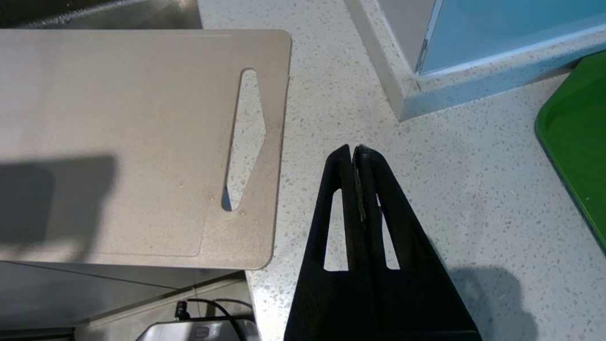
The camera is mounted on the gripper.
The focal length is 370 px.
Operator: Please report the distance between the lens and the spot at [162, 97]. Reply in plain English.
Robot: It's about 406 mm away.
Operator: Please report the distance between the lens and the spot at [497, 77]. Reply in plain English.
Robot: It's about 341 mm away.
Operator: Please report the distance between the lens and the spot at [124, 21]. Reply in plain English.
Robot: It's about 742 mm away.
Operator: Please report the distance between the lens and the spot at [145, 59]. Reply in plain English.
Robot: It's about 425 mm away.
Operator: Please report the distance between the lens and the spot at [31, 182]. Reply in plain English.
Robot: It's about 381 mm away.
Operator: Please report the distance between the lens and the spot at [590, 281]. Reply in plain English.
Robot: It's about 303 mm away.
